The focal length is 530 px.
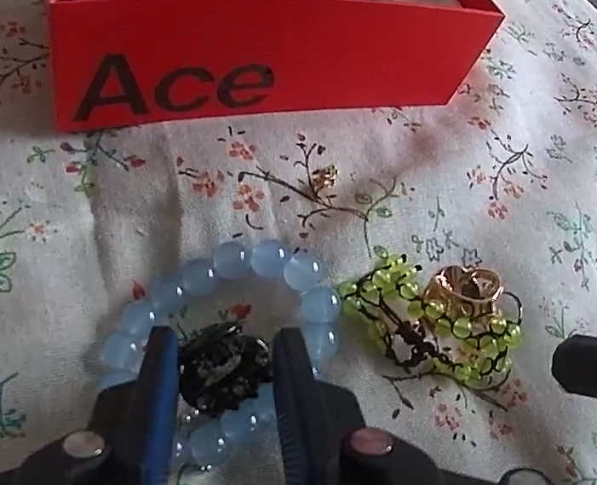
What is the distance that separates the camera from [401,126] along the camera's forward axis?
0.727 ft

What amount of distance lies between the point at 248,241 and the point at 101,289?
49 mm

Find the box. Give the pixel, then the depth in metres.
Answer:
(245, 52), 0.166 metres

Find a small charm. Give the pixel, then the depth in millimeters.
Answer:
(321, 181), 187 millimeters

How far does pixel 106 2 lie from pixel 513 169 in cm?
18.8

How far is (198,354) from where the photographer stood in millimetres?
131

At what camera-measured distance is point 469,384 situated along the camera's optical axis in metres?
0.166

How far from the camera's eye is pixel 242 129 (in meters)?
0.191

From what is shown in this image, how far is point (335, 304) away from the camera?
15.5 centimetres

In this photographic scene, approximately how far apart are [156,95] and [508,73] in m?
0.198

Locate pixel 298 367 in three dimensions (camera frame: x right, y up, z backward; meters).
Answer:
(0.000, -0.025, -0.104)

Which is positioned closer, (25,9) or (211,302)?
(211,302)

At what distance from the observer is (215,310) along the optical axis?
0.156 metres

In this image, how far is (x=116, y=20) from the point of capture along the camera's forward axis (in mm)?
135

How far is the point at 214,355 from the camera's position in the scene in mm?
132

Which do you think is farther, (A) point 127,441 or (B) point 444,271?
(B) point 444,271

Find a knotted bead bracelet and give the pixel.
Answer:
(425, 333)

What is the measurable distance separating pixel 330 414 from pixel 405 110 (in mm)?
171

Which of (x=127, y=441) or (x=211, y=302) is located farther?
(x=211, y=302)

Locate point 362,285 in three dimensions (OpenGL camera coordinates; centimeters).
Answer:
(2.0, -1.3, -16.5)
